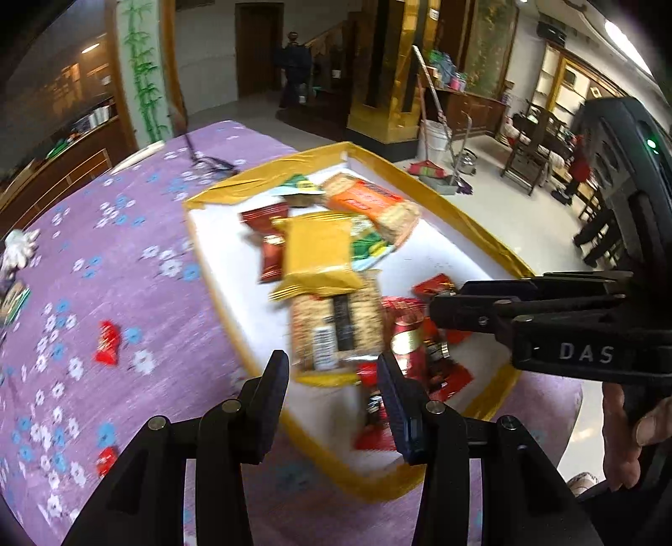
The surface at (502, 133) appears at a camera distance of 3.02m.
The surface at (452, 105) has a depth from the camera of 1.82m.
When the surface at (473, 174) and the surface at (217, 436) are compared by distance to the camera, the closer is the surface at (217, 436).
